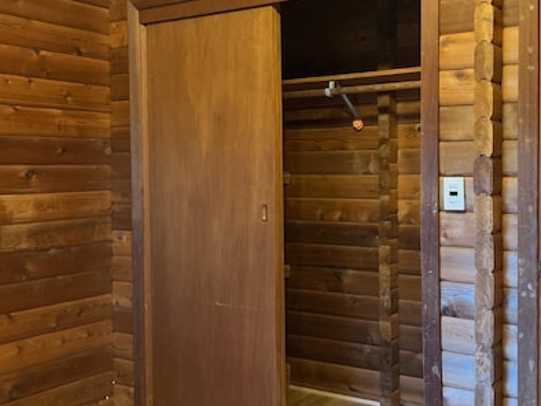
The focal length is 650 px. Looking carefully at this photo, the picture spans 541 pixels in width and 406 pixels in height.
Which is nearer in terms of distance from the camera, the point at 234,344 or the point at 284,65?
the point at 234,344

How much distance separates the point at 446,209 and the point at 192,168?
1277 millimetres

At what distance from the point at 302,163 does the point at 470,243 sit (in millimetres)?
1617

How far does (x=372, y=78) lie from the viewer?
327 centimetres

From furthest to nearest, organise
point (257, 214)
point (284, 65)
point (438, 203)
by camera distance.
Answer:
point (284, 65) > point (257, 214) > point (438, 203)

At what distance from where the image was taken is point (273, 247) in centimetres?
284

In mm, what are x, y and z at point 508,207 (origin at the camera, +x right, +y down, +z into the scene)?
(833, 18, 2218)

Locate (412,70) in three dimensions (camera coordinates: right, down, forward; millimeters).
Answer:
(639, -597, 2861)

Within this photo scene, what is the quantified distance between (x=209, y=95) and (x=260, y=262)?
2.63ft

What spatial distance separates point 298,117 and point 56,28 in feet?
4.49

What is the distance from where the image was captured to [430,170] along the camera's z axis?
2333 mm

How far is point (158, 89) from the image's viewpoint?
10.5 ft

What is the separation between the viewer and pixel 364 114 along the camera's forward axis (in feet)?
11.4

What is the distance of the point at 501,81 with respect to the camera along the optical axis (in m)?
2.20

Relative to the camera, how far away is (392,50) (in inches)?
133

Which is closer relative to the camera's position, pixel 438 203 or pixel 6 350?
pixel 438 203

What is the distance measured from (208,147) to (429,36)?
1.18m

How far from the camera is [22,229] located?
3037 mm

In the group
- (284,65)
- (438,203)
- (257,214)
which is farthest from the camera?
(284,65)

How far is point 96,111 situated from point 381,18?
154 centimetres

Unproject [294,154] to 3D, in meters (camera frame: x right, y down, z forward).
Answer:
(0.14, -0.29, 3.79)

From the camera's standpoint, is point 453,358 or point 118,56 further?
point 118,56

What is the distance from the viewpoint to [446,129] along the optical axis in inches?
90.3
